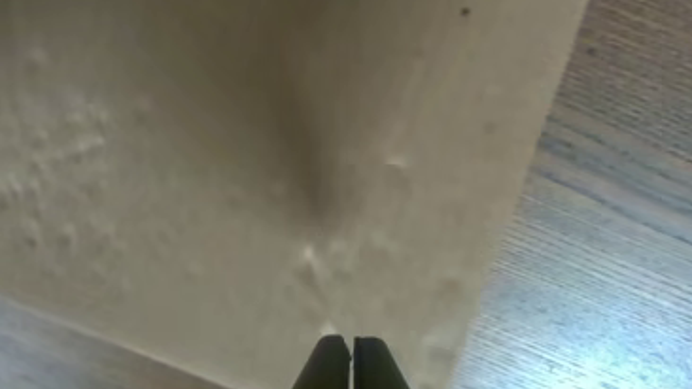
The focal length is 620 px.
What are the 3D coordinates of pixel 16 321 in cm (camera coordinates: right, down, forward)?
(-16.2, 6.2, 30.8)

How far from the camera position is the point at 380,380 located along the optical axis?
0.078 meters

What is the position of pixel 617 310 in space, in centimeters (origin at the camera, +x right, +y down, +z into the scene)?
(10.9, 4.6, 24.8)

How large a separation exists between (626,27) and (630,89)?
23mm

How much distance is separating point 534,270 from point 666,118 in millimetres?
77

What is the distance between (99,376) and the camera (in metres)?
0.311

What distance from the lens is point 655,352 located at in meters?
0.252

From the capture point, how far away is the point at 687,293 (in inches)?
9.47

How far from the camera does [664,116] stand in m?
0.218

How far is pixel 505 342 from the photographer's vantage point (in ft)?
0.861

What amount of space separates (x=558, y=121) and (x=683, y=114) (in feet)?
0.142

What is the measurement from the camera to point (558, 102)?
0.223m

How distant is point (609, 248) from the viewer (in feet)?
0.786

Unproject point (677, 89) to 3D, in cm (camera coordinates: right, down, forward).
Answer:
(11.8, -3.7, 21.4)

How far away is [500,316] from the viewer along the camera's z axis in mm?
259
